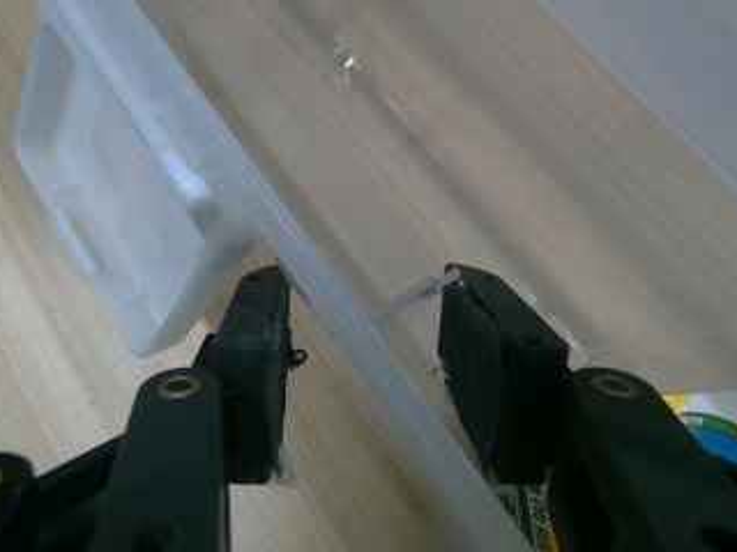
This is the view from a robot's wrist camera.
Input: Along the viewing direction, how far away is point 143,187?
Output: The depth is 97 millimetres.
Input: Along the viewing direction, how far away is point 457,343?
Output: The depth is 99 millimetres.
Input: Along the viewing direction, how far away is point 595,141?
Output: The depth is 199 millimetres.
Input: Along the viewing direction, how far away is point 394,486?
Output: The depth is 157 millimetres.
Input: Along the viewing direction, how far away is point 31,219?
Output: The depth is 168 millimetres.
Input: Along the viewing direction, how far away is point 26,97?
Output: The depth is 108 millimetres.
